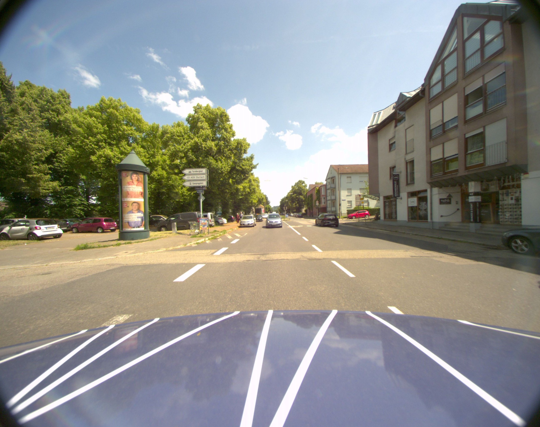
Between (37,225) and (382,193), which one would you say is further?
(382,193)

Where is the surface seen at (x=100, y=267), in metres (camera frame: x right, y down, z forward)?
(-6.12, 1.86, 6.82)

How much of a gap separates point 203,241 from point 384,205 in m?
18.7

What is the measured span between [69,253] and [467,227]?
23271 millimetres

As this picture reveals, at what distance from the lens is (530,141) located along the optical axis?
8.94m

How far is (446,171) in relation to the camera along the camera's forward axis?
41.4 ft

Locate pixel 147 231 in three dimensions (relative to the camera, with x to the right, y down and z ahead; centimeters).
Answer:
(-755, 99, 1159)

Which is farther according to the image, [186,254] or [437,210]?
[437,210]

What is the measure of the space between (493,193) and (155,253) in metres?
19.1

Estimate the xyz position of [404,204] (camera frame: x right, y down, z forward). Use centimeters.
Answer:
(1219, -101, 1731)

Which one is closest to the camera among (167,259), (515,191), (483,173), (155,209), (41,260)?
(167,259)

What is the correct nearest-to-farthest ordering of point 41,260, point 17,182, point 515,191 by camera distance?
point 41,260
point 515,191
point 17,182

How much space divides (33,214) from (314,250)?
45.6 meters

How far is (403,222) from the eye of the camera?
17552mm

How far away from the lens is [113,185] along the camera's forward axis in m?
24.2

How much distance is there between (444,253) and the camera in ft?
25.7

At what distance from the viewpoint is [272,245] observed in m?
9.96

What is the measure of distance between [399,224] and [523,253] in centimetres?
1212

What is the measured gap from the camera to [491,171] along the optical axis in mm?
10014

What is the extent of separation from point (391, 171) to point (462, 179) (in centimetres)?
794

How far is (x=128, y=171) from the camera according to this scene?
10.7 metres

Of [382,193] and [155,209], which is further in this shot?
[155,209]

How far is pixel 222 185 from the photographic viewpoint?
863 inches
